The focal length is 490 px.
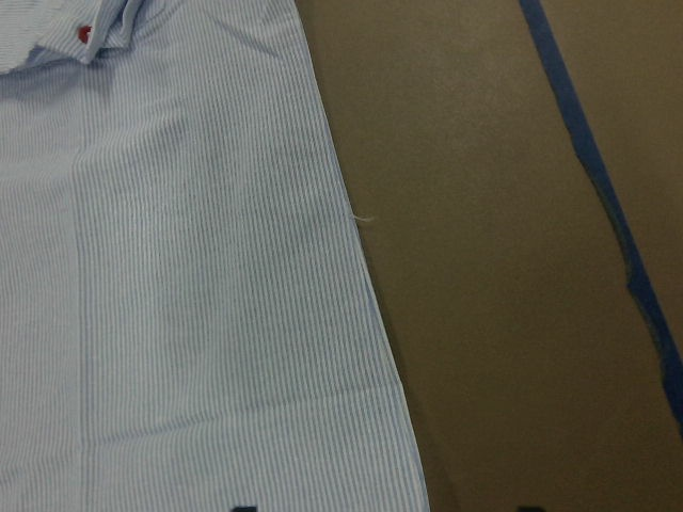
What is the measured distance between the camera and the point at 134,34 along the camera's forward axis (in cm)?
31.5

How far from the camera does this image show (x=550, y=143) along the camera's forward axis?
0.780 ft

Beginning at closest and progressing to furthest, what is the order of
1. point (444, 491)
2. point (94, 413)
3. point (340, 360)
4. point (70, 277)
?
1. point (444, 491)
2. point (340, 360)
3. point (94, 413)
4. point (70, 277)

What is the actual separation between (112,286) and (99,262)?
0.017m

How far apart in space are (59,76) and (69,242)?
11.8cm

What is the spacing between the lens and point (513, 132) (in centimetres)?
24.3

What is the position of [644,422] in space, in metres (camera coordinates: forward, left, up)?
(0.198, -0.121, -0.068)

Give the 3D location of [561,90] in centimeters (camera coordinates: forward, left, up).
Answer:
(24.4, -10.8, 8.1)

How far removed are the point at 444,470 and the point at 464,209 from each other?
118 millimetres

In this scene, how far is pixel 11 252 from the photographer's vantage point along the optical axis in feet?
0.955

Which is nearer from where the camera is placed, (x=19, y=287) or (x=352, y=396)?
(x=352, y=396)

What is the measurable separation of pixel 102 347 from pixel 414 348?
0.164m

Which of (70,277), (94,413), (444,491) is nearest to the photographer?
(444,491)

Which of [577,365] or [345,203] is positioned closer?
[577,365]

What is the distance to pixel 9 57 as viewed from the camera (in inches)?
12.78

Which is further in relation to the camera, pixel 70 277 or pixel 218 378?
pixel 70 277

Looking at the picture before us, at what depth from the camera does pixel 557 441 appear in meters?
0.203

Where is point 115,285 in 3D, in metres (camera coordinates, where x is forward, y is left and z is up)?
(0.270, 0.124, -0.017)

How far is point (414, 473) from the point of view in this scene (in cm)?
21.2

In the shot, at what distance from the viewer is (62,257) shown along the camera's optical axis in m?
0.282

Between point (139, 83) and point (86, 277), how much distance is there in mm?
124

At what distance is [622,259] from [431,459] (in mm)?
120

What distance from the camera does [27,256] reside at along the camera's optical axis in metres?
0.288
